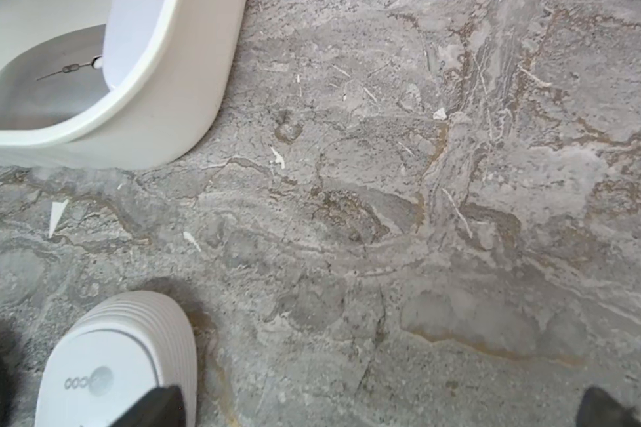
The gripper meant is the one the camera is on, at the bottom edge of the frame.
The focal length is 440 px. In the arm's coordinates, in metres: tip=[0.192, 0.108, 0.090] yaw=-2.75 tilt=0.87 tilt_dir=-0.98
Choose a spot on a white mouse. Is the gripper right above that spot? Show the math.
White mouse: at (126, 351)
Spot straight below the gripper: (431, 384)
Offset right in the image ≈ -0.113 m
Offset up in the image ≈ 0.010 m
Image right, in the arm's axes = (cos(yaw), sin(yaw)) = (cos(-2.75), sin(-2.75)) = (-0.924, -0.382)
Image up, in the arm's axes = (-sin(yaw), cos(yaw)) = (0.382, -0.924)
Move = offset right × image right + offset up × image up = -0.113 × (-0.924, -0.382) + 0.010 × (0.382, -0.924) = (0.108, 0.034) m
Goal = tip + move = (0.192, 0.108) + (0.108, 0.034) = (0.300, 0.142) m
Length of the move = √(0.108² + 0.034²) = 0.113 m
Lined up (within 0.02 m)? 0.113 ≥ 0.02, so no
